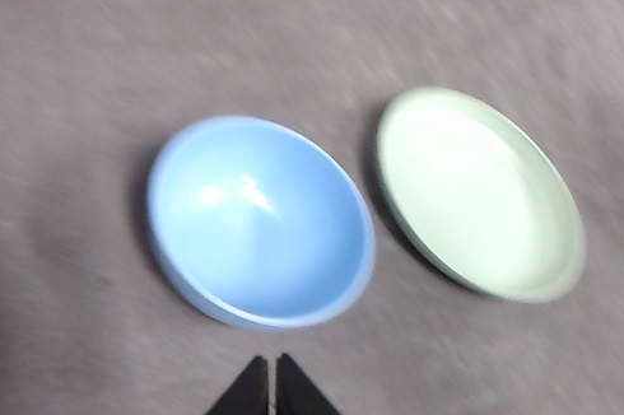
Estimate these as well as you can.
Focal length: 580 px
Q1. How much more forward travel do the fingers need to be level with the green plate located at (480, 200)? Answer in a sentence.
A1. The gripper's remaining advance to be level with the green plate located at (480, 200) is 0.375m.

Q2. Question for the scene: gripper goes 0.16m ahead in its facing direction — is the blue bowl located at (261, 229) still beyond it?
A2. Yes

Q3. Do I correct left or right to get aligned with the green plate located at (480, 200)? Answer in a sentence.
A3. Measured against the claw, the green plate located at (480, 200) lies right.

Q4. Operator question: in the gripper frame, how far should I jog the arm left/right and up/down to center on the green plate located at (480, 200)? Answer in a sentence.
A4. To center the green plate located at (480, 200) on the tool axis, the gripper moves 0.179m to the right and 0.078m down.

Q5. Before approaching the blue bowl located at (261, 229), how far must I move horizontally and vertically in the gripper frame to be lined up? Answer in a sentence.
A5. The alignment correction needed for the blue bowl located at (261, 229) in gripper coordinates is 0.009m to the left and 0.062m down.

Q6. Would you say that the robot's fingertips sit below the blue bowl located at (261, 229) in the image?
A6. Yes.

